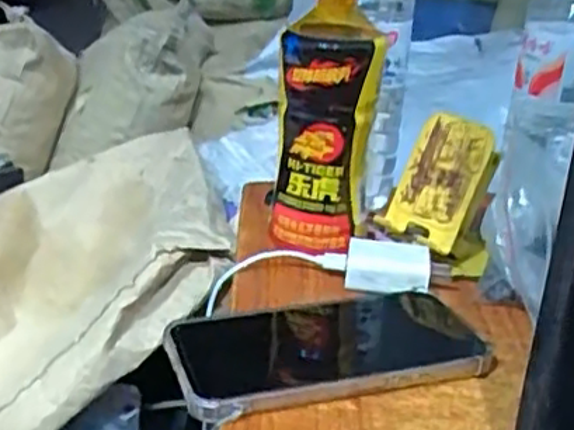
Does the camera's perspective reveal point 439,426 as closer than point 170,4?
Yes

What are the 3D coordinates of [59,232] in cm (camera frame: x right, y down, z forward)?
(-23.0, 1.8, 82.3)

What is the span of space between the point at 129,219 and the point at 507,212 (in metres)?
0.421

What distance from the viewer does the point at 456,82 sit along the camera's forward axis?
114.7cm

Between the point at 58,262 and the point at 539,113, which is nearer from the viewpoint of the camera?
the point at 539,113

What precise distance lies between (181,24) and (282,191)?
1.101 metres

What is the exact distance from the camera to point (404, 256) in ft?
1.722

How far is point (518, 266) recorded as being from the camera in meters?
0.496

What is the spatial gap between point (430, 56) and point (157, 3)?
3.338 feet

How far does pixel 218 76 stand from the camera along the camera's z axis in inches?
57.02

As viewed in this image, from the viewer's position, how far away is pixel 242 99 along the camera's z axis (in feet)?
4.649

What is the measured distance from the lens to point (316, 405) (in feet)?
1.331

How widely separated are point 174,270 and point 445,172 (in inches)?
10.85

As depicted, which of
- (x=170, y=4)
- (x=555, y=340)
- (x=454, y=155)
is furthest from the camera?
(x=170, y=4)

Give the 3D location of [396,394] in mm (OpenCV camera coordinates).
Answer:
(57, 93, 419)

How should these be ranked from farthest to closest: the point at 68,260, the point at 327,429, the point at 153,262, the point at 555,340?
the point at 68,260, the point at 153,262, the point at 327,429, the point at 555,340

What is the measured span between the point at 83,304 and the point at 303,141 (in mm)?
347

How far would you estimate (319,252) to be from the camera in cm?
54.2

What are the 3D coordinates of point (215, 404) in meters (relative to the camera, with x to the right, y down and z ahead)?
(-0.034, 0.090, 0.385)

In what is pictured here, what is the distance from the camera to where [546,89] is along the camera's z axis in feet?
1.859

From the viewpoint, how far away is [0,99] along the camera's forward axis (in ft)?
4.584

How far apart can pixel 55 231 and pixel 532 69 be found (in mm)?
491
